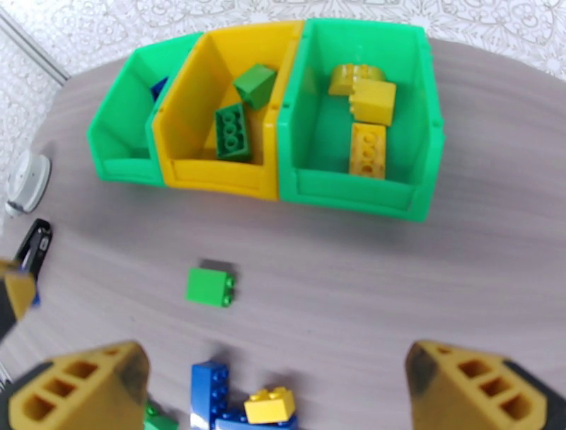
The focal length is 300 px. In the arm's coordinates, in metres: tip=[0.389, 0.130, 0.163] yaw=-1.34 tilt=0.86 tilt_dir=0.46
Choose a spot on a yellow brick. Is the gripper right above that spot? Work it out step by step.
Yellow brick: pixel (266, 407)
Going straight down, the gripper lands at: (332, 337)
Error right in the picture ≈ -0.048 m
Error up in the picture ≈ -0.055 m
Picture right, in the arm's axes = (cos(yaw), sin(yaw)) = (cos(-1.34), sin(-1.34)) = (0.229, -0.973)
Picture up, in the arm's axes = (-sin(yaw), cos(yaw)) = (0.973, 0.229)
Move = error right * picture right + error up * picture up = -0.048 * (0.229, -0.973) + (-0.055) * (0.973, 0.229) = (-0.065, 0.034) m
Target = tip + move = (0.389, 0.130) + (-0.065, 0.034) = (0.324, 0.164) m
Distance to move = sqrt((-0.065)^2 + 0.034^2) = 0.073 m
Lined up (within 0.02 m)? 0.073 >= 0.02, so no
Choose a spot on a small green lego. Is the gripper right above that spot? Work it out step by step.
Small green lego: pixel (209, 287)
Going straight down, the gripper lands at: (332, 337)
Error right in the picture ≈ -0.106 m
Error up in the picture ≈ 0.044 m
Picture right, in the arm's axes = (cos(yaw), sin(yaw)) = (cos(-1.34), sin(-1.34)) = (0.229, -0.973)
Picture up, in the arm's axes = (-sin(yaw), cos(yaw)) = (0.973, 0.229)
Move = error right * picture right + error up * picture up = -0.106 * (0.229, -0.973) + 0.044 * (0.973, 0.229) = (0.019, 0.113) m
Target = tip + move = (0.389, 0.130) + (0.019, 0.113) = (0.408, 0.243) m
Distance to move = sqrt(0.019^2 + 0.113^2) = 0.115 m
Lined up (within 0.02 m)? 0.115 >= 0.02, so no
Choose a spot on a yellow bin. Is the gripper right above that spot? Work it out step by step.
Yellow bin: pixel (225, 52)
Going straight down, the gripper lands at: (332, 337)
Error right in the picture ≈ -0.094 m
Error up in the picture ≈ 0.300 m
Picture right, in the arm's axes = (cos(yaw), sin(yaw)) = (cos(-1.34), sin(-1.34)) = (0.229, -0.973)
Picture up, in the arm's axes = (-sin(yaw), cos(yaw)) = (0.973, 0.229)
Move = error right * picture right + error up * picture up = -0.094 * (0.229, -0.973) + 0.300 * (0.973, 0.229) = (0.270, 0.160) m
Target = tip + move = (0.389, 0.130) + (0.270, 0.160) = (0.659, 0.290) m
Distance to move = sqrt(0.270^2 + 0.160^2) = 0.314 m
Lined up (within 0.02 m)? 0.314 >= 0.02, so no
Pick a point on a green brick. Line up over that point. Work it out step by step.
Green brick: pixel (233, 141)
Going straight down, the gripper lands at: (332, 337)
Error right in the picture ≈ -0.084 m
Error up in the picture ≈ 0.185 m
Picture right, in the arm's axes = (cos(yaw), sin(yaw)) = (cos(-1.34), sin(-1.34)) = (0.229, -0.973)
Picture up, in the arm's axes = (-sin(yaw), cos(yaw)) = (0.973, 0.229)
Move = error right * picture right + error up * picture up = -0.084 * (0.229, -0.973) + 0.185 * (0.973, 0.229) = (0.161, 0.124) m
Target = tip + move = (0.389, 0.130) + (0.161, 0.124) = (0.550, 0.254) m
Distance to move = sqrt(0.161^2 + 0.124^2) = 0.203 m
Lined up to begin with (within 0.02 m)? 0.203 >= 0.02, so no
